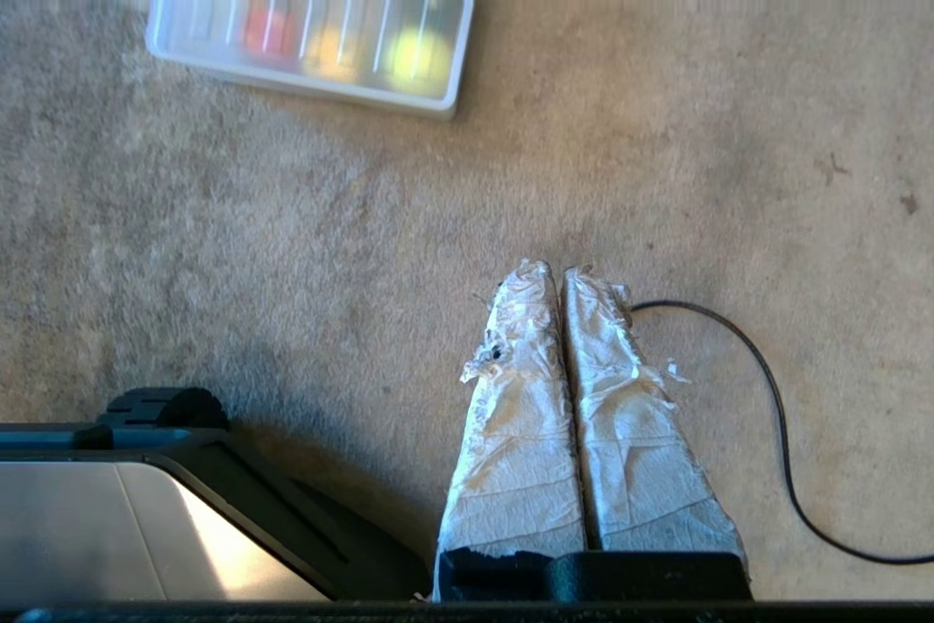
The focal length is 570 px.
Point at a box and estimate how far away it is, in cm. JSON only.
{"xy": [456, 52], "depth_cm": 48.2}
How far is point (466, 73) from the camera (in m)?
0.557
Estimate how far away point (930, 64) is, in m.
0.553
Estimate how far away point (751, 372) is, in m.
0.570
